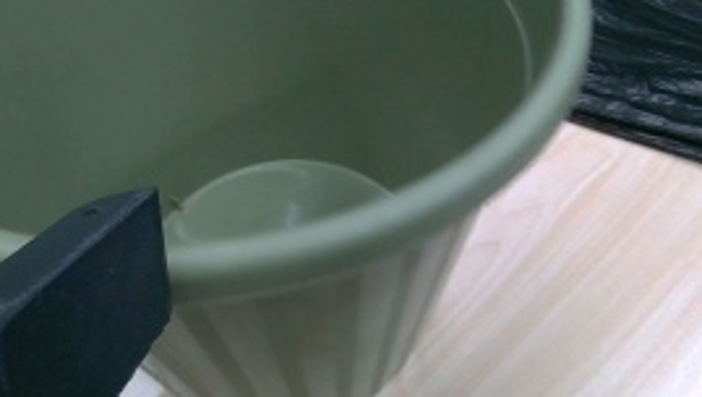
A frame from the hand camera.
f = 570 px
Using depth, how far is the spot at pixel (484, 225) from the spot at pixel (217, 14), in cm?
around 20 cm
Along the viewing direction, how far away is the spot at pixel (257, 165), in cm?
around 35 cm
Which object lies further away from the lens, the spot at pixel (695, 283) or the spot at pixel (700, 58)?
the spot at pixel (700, 58)
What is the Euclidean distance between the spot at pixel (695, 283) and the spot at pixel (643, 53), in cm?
around 20 cm
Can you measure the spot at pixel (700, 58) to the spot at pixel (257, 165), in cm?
around 36 cm
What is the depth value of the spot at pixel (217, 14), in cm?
around 29 cm
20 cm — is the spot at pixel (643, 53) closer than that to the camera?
no
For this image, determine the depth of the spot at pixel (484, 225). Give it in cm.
around 35 cm
